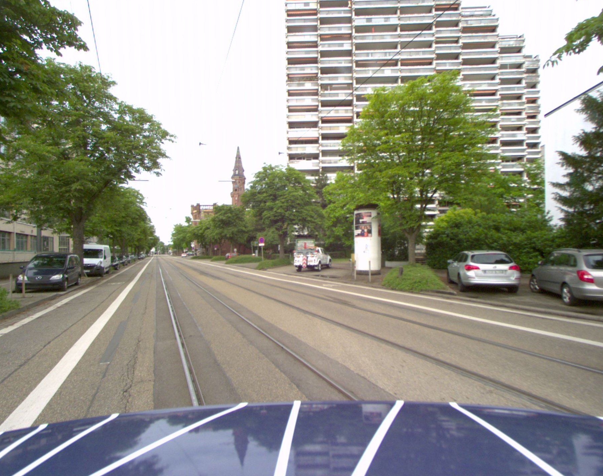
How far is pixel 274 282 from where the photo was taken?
16.2 metres

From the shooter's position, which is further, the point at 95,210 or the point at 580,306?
the point at 95,210

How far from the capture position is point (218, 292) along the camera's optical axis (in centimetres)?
1243

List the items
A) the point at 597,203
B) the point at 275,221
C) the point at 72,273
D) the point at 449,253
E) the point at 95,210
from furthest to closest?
the point at 275,221
the point at 95,210
the point at 449,253
the point at 72,273
the point at 597,203

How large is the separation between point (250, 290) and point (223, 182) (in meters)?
20.3

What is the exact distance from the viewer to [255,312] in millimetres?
8251

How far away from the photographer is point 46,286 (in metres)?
12.8

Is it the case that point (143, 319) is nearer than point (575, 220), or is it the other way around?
point (143, 319)

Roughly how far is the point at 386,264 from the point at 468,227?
6.64 metres

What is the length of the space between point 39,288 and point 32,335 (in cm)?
821

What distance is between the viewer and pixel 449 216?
28687mm

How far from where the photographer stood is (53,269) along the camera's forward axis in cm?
1356

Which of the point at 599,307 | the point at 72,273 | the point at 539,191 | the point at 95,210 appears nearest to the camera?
the point at 599,307

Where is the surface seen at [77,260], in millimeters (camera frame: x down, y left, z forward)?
(1231, 12224, 16339)

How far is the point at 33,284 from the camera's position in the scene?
12.6 meters

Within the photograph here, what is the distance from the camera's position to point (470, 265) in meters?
10.5

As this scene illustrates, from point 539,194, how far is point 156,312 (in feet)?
166

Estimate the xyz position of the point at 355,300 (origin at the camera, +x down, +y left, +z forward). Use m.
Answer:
(2.05, -1.74, 9.87)

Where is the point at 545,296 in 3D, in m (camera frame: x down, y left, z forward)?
(1.95, -8.12, 10.15)

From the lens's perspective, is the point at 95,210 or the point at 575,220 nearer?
the point at 575,220

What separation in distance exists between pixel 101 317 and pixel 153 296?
3621 mm

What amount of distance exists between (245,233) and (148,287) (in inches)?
1660

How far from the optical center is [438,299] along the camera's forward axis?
10.1 metres
